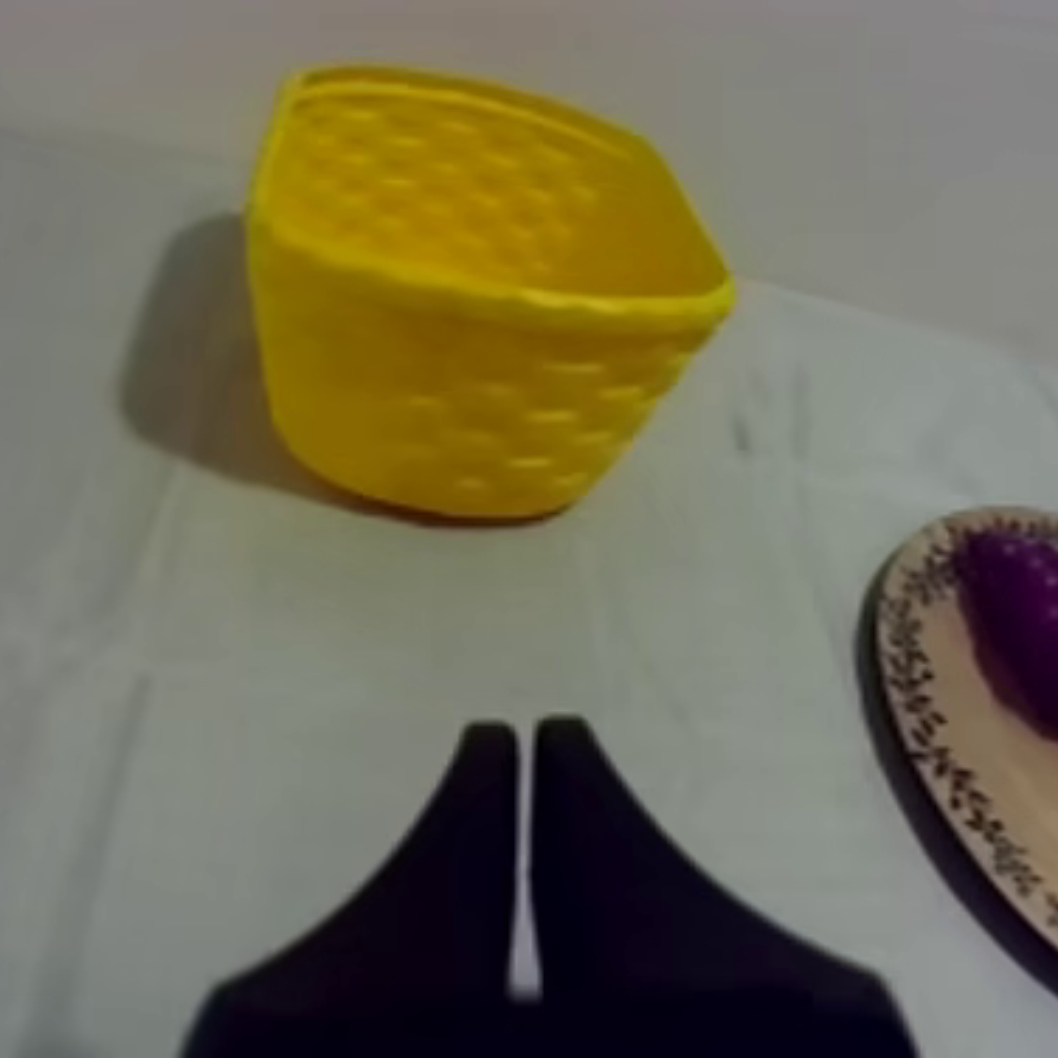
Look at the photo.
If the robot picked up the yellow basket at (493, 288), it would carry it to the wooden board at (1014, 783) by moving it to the right in the frame.
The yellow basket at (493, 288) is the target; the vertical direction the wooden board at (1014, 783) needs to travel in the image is up.
